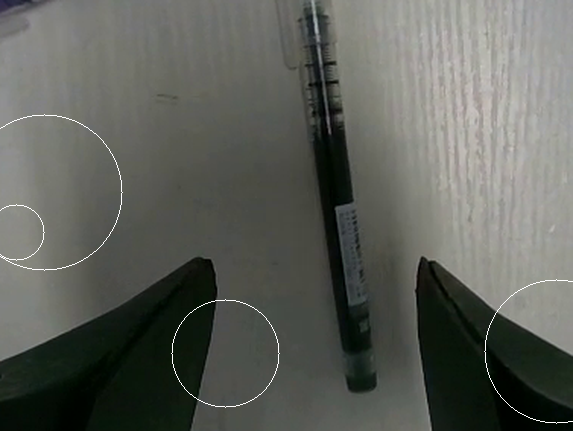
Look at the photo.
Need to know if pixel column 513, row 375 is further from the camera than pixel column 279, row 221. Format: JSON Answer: {"result": false}
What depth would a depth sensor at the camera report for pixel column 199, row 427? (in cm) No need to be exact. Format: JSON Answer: {"result_cm": 19}
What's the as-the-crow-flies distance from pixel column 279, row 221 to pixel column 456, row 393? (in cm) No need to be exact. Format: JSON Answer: {"result_cm": 9}
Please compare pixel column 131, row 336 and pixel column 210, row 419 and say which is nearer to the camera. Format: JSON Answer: {"result": "pixel column 131, row 336"}
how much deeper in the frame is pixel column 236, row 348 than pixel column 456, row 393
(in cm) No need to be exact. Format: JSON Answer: {"result_cm": 9}
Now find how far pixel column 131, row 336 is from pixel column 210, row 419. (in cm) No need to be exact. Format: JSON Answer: {"result_cm": 11}
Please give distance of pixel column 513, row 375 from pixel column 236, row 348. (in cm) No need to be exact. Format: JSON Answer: {"result_cm": 12}
